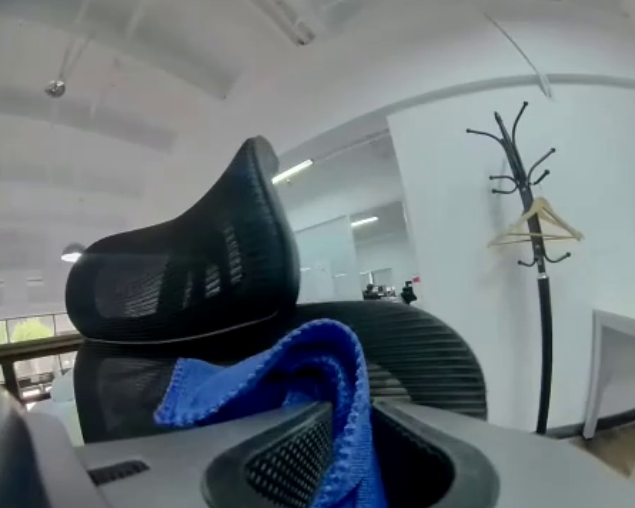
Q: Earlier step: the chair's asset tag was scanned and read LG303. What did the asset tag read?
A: LG303
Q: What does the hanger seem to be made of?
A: Light-coloured wood
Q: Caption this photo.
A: A gripper holds a blue cloth near a black mesh office chair in a white-walled room.
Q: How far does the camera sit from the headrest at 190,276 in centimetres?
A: 17.3 centimeters
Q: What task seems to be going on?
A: The gripper seems to be handling a cloth, perhaps to wipe the office chair.
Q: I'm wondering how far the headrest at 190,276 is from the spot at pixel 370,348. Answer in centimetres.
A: 15.5 centimeters
